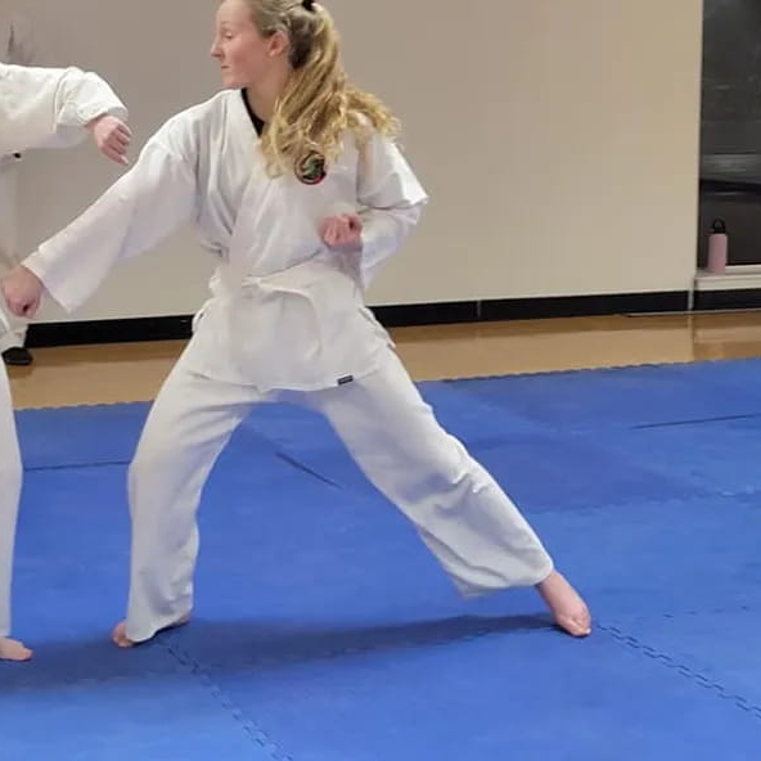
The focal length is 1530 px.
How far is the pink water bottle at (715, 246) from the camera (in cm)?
835.9
